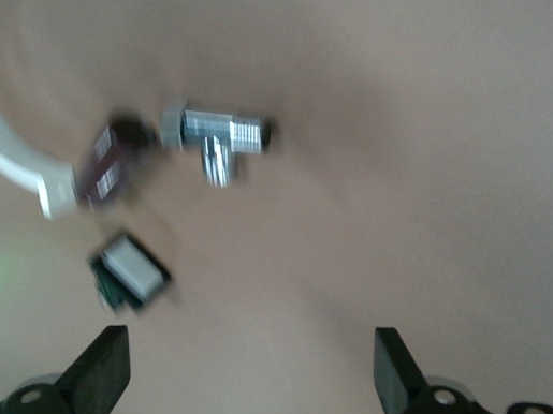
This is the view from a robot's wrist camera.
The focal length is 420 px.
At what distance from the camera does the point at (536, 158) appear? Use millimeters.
184 millimeters
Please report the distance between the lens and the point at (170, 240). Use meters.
0.29 meters
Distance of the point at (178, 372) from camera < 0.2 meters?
nope
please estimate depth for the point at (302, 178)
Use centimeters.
23 centimeters
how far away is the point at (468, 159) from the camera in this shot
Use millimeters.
195 millimeters
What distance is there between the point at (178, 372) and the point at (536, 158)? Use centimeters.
30 centimeters
